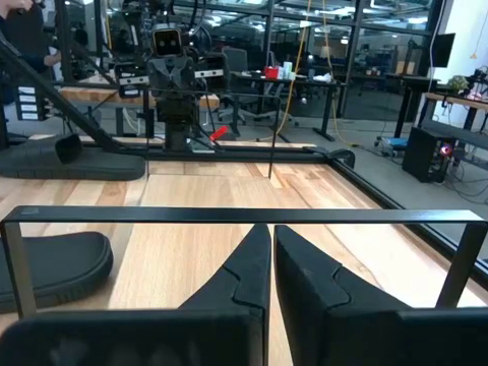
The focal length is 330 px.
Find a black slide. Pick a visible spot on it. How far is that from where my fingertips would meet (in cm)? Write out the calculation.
Where the fingertips would meet: at (279, 237), depth ≈ 10.9 cm
Black slide: at (51, 158), depth ≈ 57.8 cm
Forward = object depth − fingertip depth = 57.8 − 10.9 = 46.9 cm
Right of the fingertips ≈ -35.5 cm
Down from the fingertips ≈ -5.8 cm
Distance = √(forward² + right² + down²) = √(46.9² + (-35.5)² + (-5.8)²) = 59.1 cm
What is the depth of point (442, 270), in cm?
43.1
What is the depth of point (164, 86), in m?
0.530
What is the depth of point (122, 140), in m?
0.827
